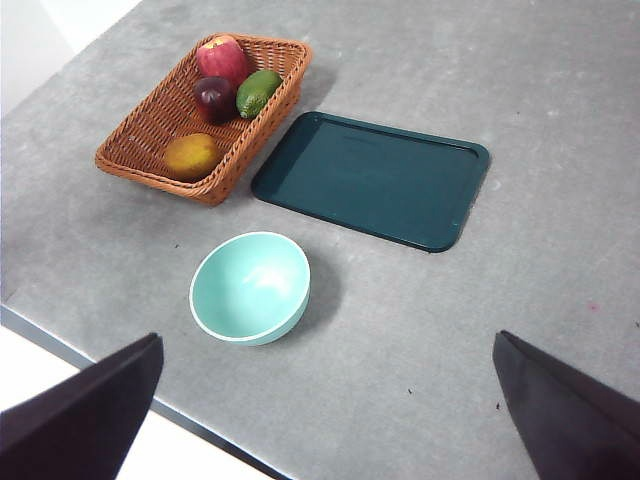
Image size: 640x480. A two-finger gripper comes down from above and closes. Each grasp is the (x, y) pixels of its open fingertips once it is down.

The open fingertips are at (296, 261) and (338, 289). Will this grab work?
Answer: No

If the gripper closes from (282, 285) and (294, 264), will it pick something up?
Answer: No

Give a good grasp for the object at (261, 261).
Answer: [[208, 345], [252, 294]]

